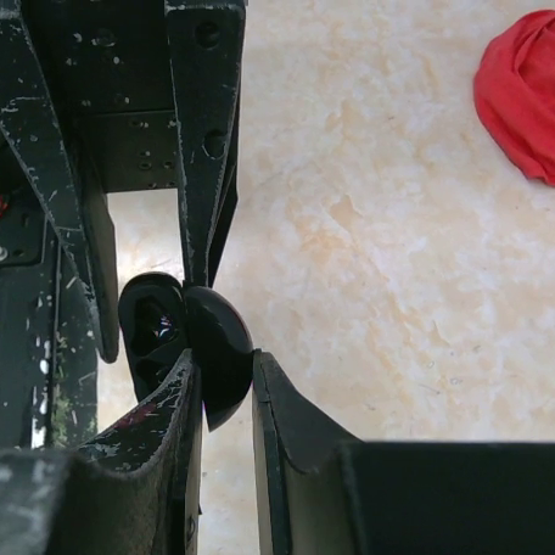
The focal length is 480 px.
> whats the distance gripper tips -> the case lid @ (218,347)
Approximately 1 centimetre.
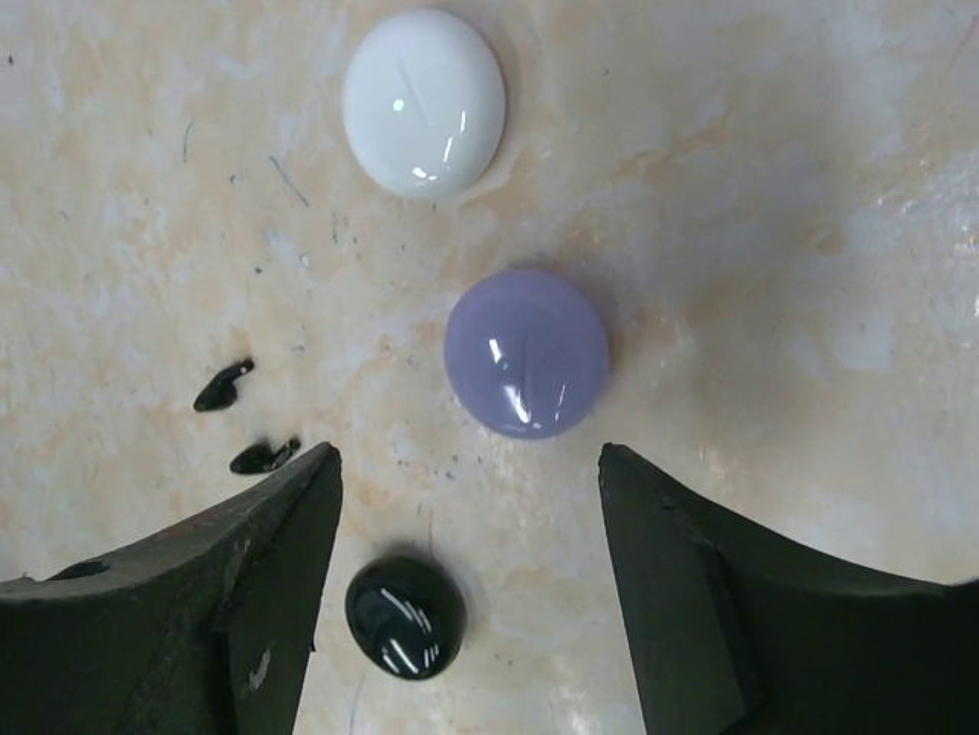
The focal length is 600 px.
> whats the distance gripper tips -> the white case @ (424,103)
Approximately 9 centimetres.
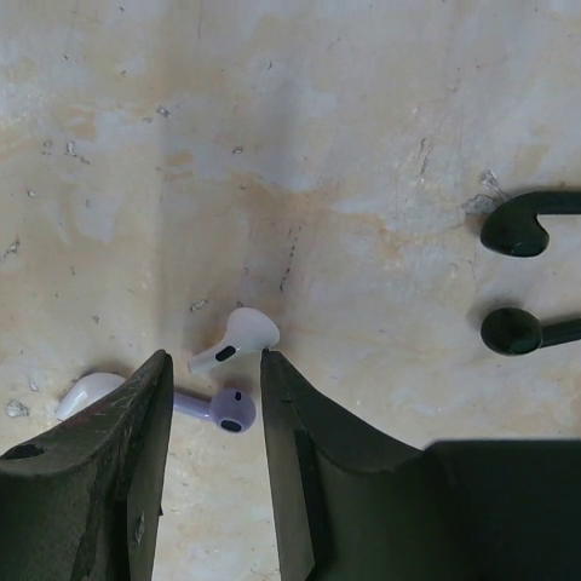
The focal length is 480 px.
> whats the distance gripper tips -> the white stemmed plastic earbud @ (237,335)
Approximately 1 centimetre.
